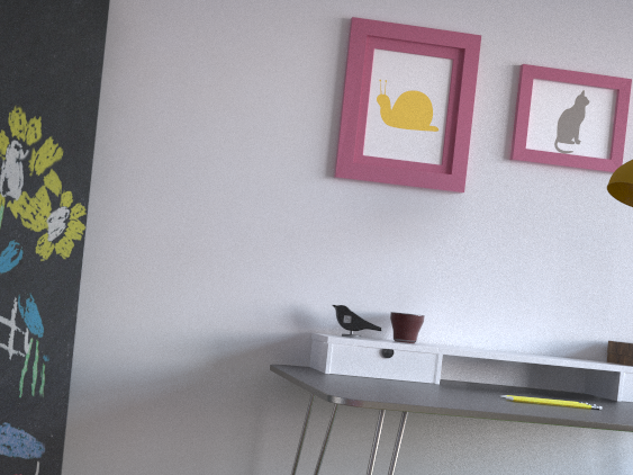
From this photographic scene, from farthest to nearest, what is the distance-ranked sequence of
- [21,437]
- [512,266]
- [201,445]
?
[512,266], [201,445], [21,437]

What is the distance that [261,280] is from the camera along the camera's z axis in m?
2.74

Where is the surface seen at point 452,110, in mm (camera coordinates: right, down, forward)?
(376, -350, 2864)

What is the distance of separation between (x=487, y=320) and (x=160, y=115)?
108 centimetres

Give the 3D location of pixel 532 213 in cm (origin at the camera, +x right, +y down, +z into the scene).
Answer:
(61, -7, 292)

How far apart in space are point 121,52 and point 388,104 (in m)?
0.75

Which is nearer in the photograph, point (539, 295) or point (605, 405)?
point (605, 405)

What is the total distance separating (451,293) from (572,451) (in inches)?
23.2

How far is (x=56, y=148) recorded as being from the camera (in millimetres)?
2537

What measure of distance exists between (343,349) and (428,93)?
0.78 meters

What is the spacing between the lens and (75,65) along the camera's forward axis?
2.58 m

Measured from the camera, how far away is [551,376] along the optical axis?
2.89 meters

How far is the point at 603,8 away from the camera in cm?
299

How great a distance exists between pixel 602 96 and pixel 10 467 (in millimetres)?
1933

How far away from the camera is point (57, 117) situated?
2.55 metres

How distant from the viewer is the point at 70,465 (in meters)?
2.61

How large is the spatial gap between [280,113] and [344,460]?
3.23 feet

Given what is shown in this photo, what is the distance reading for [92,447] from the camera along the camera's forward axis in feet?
8.62

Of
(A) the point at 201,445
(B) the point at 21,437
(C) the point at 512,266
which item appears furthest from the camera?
(C) the point at 512,266

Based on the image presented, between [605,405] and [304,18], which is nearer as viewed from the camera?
[605,405]

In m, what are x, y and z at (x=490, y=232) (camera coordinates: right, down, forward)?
(0.49, -0.01, 2.89)

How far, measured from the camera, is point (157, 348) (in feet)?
8.78

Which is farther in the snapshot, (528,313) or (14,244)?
(528,313)
